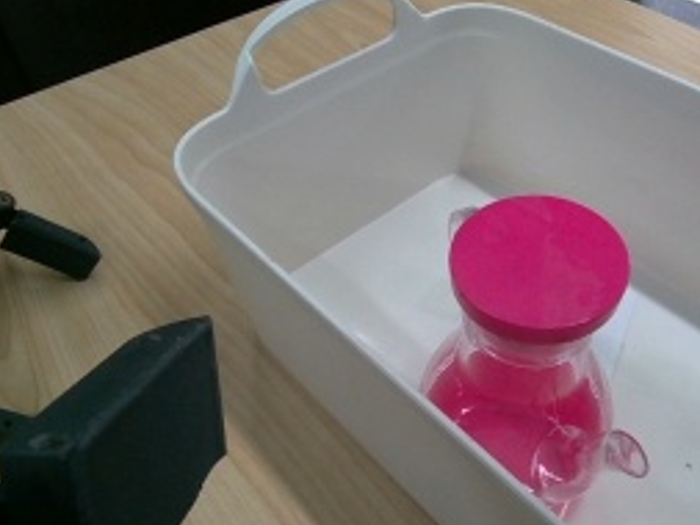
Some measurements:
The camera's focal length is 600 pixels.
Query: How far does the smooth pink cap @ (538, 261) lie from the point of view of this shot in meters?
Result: 0.144m
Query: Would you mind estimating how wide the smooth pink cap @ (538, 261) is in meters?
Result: 0.042m
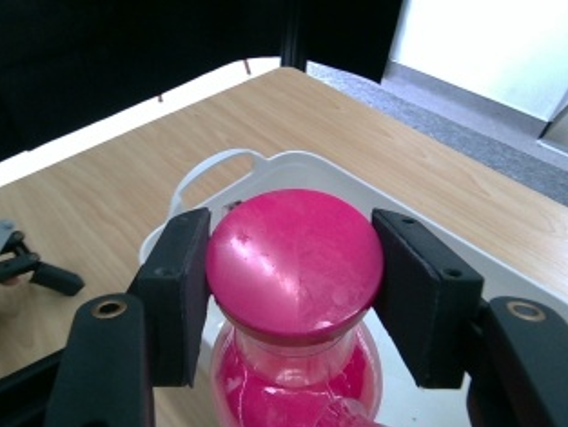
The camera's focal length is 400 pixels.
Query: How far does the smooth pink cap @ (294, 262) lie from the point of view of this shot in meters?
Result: 0.079m
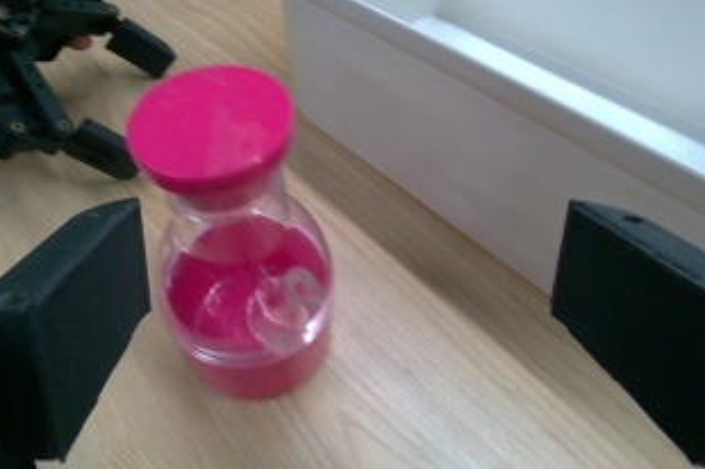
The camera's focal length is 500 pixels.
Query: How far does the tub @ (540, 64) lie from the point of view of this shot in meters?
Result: 0.329m
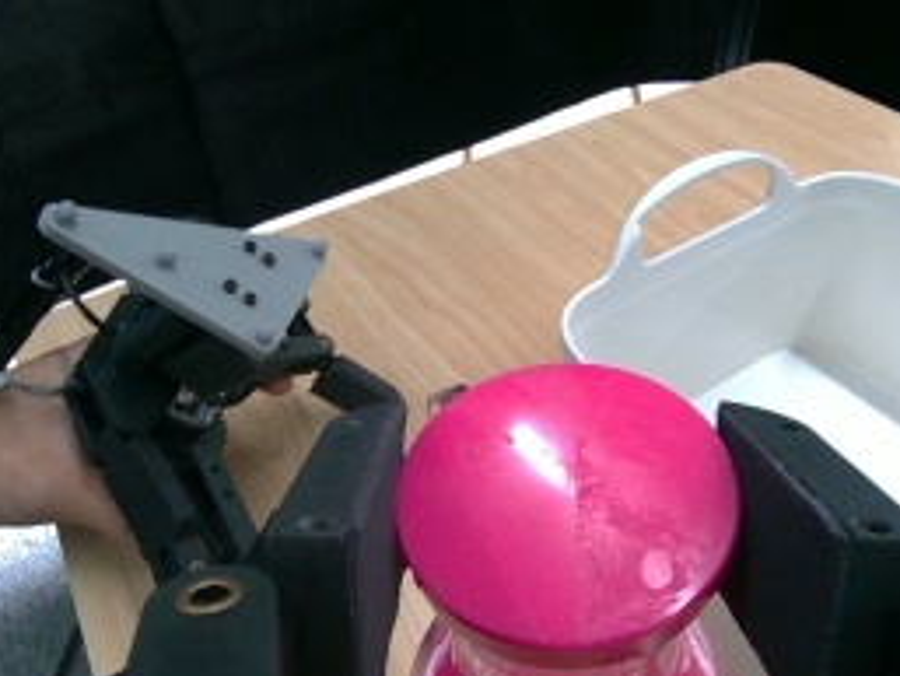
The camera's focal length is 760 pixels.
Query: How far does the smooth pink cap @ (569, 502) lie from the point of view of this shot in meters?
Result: 0.079m
